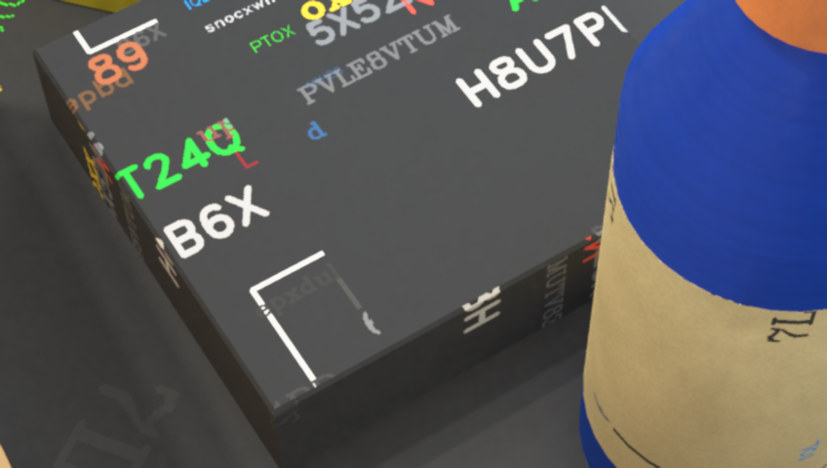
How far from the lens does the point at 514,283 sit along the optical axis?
1.251ft

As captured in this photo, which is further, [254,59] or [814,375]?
[254,59]

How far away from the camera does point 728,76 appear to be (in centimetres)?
27.9

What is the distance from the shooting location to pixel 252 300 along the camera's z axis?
37.9cm

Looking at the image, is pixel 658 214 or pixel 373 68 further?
pixel 373 68

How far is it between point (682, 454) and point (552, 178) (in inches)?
2.84

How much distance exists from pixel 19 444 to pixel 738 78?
0.183 metres

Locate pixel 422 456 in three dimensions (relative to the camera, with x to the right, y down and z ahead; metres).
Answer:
(0.002, 0.045, 0.389)

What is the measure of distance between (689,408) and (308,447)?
86mm

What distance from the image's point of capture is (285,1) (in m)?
0.421

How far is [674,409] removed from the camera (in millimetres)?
337

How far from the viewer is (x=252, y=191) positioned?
1.291ft

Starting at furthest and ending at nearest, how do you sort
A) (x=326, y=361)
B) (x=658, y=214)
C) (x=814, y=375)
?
(x=326, y=361) → (x=814, y=375) → (x=658, y=214)

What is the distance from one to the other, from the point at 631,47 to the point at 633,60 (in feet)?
0.351

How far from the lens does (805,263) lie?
0.948 ft

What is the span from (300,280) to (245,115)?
0.142ft

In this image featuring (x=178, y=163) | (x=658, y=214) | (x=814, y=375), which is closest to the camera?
(x=658, y=214)

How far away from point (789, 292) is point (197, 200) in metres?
0.142

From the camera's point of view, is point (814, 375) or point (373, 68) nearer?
point (814, 375)

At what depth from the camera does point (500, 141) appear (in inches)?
15.73

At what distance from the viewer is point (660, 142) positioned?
0.960 ft

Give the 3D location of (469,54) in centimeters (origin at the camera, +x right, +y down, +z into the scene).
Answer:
(1.2, -3.9, 41.3)

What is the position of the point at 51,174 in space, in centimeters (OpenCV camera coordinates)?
(-8.1, -1.3, 42.9)
